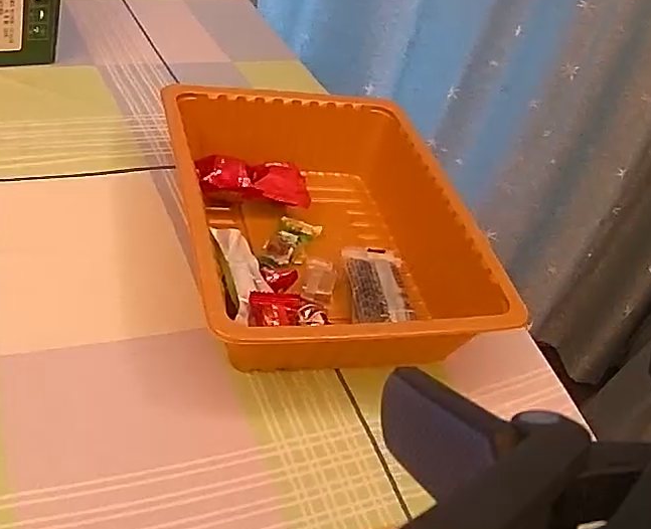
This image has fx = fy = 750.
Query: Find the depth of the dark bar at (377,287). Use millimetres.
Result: 533 millimetres.
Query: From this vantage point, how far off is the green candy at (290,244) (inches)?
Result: 21.6 inches.
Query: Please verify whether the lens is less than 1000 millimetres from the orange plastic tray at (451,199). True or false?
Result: True.
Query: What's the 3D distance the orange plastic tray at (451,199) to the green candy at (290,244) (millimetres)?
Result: 128 millimetres.
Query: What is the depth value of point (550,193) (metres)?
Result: 1.346 metres.
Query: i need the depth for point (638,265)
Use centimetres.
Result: 148.0 centimetres.
